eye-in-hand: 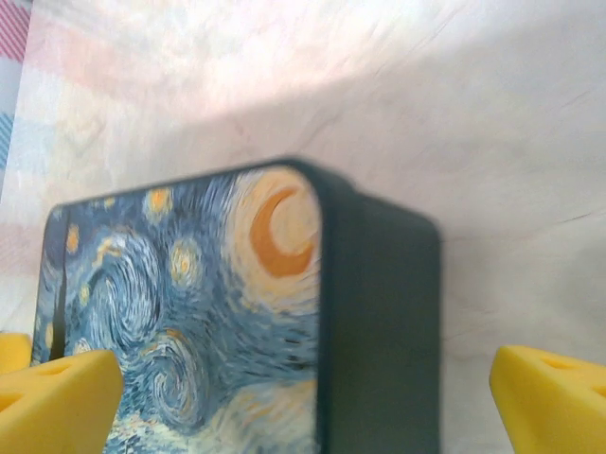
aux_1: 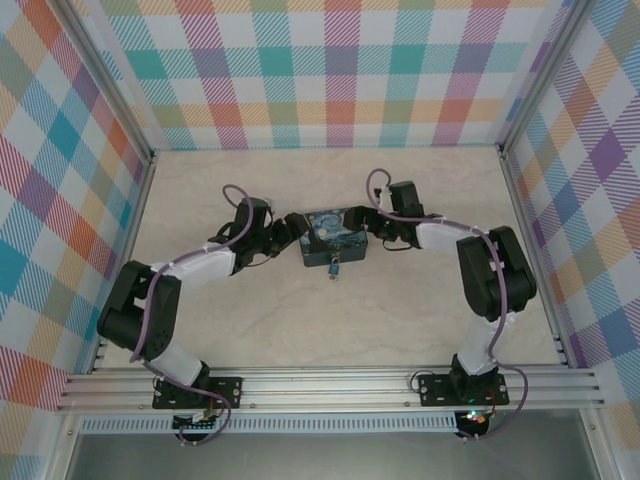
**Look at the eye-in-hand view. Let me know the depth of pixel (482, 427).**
121mm

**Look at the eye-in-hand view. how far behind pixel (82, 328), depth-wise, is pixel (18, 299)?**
293mm

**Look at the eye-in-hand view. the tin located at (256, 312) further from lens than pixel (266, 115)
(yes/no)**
no

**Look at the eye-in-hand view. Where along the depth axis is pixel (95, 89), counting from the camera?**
360mm

